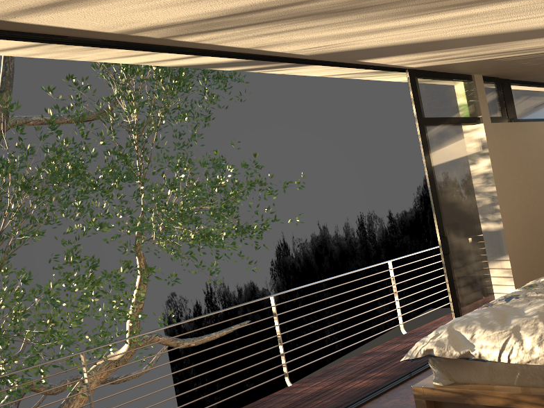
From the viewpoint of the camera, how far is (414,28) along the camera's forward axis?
11.3 ft

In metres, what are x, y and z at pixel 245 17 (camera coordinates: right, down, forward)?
(-0.13, -0.90, 3.00)

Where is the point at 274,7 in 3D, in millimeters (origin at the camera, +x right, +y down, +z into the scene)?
(14, -901, 2825)

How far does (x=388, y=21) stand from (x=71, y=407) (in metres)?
9.46

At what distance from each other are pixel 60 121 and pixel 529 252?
9.11 meters

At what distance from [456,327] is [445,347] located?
158mm

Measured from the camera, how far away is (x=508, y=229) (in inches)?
233

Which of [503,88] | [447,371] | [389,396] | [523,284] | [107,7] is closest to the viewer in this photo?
[107,7]

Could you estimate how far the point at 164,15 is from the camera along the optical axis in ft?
9.53

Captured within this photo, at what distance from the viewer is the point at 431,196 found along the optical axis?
518cm

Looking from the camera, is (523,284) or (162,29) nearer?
(162,29)

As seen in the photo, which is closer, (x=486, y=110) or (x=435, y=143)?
(x=435, y=143)

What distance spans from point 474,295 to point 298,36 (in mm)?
3077

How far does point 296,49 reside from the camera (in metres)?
3.99

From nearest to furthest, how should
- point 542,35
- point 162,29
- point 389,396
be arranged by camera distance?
point 162,29, point 542,35, point 389,396

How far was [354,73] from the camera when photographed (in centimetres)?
543

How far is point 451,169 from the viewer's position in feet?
17.9

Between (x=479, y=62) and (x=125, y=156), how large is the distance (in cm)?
520

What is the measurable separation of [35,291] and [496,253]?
15.2ft

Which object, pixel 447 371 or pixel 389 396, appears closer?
pixel 447 371

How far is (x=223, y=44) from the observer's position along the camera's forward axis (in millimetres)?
3700

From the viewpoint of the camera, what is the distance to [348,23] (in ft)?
10.7

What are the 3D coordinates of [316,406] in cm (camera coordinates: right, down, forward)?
(32, 146, 443)
